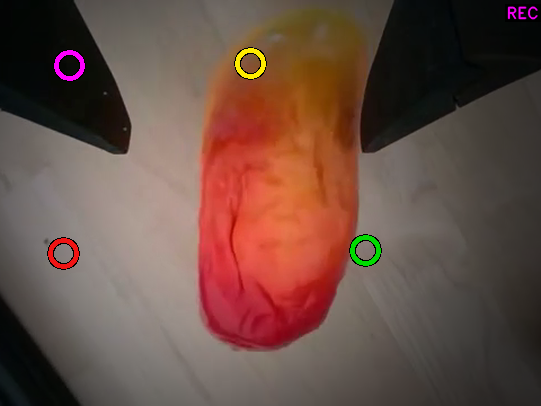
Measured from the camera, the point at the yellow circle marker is 11 cm away.
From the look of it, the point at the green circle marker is 16 cm from the camera.
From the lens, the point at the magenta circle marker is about 8 cm away.
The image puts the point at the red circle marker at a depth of 17 cm.
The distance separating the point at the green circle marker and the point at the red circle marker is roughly 14 cm.
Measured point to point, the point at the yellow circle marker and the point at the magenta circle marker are 5 cm apart.
